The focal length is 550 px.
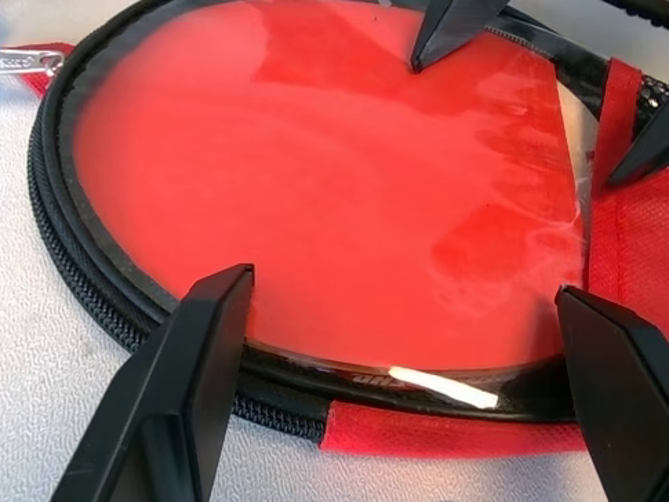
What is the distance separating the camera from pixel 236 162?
0.479 feet

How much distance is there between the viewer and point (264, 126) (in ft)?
0.510

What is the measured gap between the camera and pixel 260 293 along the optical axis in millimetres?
126

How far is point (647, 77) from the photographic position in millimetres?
186

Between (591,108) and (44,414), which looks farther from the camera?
(591,108)

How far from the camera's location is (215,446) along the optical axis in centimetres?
9.3

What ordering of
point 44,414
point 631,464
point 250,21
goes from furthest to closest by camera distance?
1. point 250,21
2. point 44,414
3. point 631,464

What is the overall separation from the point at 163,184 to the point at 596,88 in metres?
0.153

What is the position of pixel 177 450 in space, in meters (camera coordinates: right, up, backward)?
(-0.022, -0.028, -0.078)

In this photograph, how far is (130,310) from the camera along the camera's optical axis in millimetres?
123

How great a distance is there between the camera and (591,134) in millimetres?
183

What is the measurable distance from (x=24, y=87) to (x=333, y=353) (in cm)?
13.5

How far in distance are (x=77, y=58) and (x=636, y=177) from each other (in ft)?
0.525

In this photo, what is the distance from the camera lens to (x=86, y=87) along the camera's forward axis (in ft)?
0.500

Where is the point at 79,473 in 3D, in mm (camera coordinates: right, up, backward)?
(-31, -27, -66)

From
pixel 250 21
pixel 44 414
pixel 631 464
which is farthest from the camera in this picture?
pixel 250 21

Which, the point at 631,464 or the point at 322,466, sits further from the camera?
the point at 322,466

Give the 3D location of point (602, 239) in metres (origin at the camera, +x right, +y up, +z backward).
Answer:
(0.075, 0.003, -0.149)

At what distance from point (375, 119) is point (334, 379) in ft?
0.278

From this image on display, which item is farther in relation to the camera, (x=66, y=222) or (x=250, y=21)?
(x=250, y=21)

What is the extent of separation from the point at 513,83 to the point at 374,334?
0.117 metres

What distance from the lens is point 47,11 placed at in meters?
0.201

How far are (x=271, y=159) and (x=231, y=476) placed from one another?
80 mm
